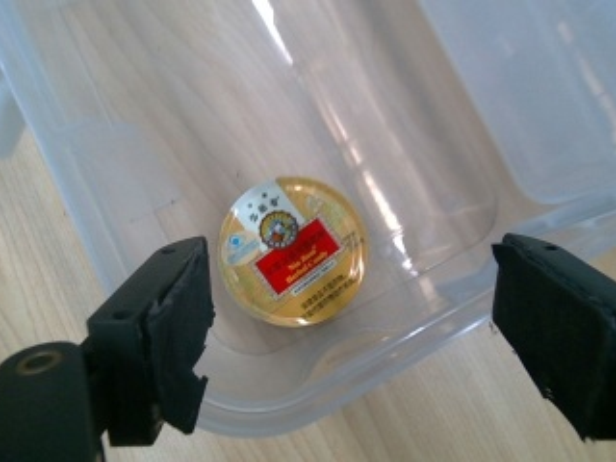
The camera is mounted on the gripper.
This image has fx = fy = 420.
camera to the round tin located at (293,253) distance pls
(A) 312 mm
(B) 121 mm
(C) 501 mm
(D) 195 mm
D
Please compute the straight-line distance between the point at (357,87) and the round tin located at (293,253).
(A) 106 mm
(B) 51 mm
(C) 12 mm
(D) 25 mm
A
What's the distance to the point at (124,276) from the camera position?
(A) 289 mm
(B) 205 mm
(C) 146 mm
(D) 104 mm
B
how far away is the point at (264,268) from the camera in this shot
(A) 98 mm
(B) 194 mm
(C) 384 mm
B
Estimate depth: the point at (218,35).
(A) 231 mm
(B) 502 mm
A
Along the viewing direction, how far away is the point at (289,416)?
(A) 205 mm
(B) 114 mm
A
